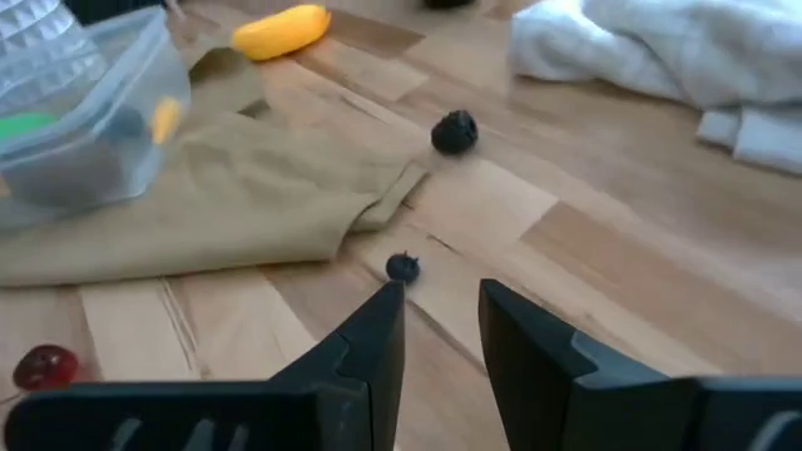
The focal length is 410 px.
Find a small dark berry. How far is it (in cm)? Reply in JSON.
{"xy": [455, 133], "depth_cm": 23.0}
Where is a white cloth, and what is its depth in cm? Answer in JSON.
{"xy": [706, 54], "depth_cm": 19.3}
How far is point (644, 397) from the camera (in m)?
0.04
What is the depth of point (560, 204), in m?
0.20
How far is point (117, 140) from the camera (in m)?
0.25
